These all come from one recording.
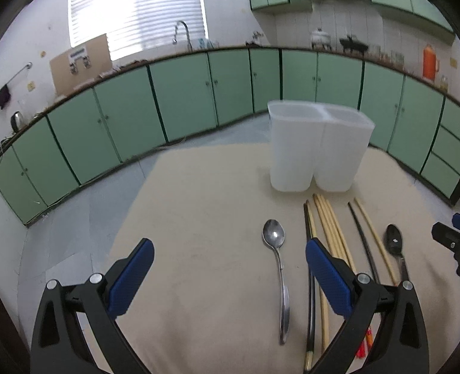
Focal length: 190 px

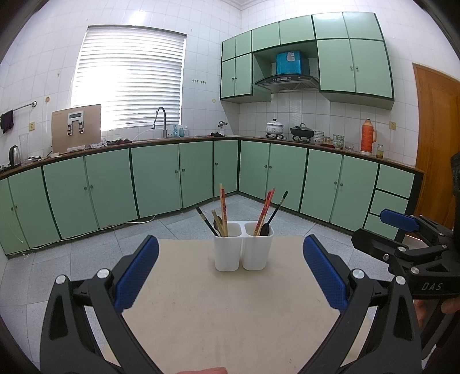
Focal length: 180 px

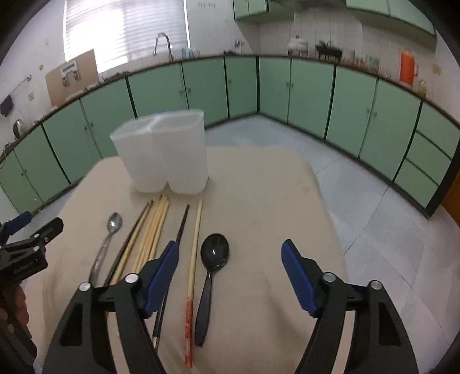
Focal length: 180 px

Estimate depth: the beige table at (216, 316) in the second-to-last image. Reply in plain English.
About 306 millimeters.

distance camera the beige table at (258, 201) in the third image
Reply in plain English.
288 millimeters or so.

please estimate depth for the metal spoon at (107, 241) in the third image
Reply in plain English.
Its depth is about 242 millimeters.

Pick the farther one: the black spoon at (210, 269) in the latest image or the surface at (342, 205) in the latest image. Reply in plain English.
The surface at (342, 205) in the latest image is the more distant one.

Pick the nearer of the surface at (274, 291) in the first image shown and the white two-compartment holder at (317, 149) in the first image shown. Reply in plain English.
The closer one is the surface at (274, 291) in the first image shown.

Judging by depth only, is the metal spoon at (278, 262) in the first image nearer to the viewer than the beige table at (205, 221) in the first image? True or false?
True

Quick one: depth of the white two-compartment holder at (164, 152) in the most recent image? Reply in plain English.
The camera is 240 millimeters from the white two-compartment holder at (164, 152) in the most recent image.

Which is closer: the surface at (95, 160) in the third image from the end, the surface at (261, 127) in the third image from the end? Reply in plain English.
The surface at (95, 160) in the third image from the end is the nearer one.

